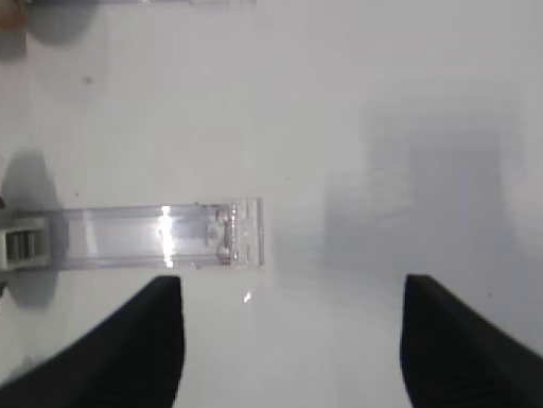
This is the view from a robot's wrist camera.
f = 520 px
Q1. The patty rack near [132, 236] — depth? Answer in inches.
A1. 11.9 in

Q2. Depth of the point at [355, 74] from the viewer? Answer in inches.
A2. 11.5 in

Q3. What distance is the point at [292, 325] from the camera at? Answer in inches.
A3. 11.8 in

Q4. How far into the scene is the point at [283, 166], counting from the camera? Answer in inches.
A4. 11.6 in

Q5. Can you estimate how far the point at [536, 227] is from the patty rack near [132, 236]? Answer in inches.
A5. 9.0 in

Q6. What depth does the camera see the point at [477, 119] at? Answer in inches.
A6. 11.3 in

Q7. How far are the point at [292, 325] and the point at [477, 119] from each other? Answer in inches.
A7. 6.2 in

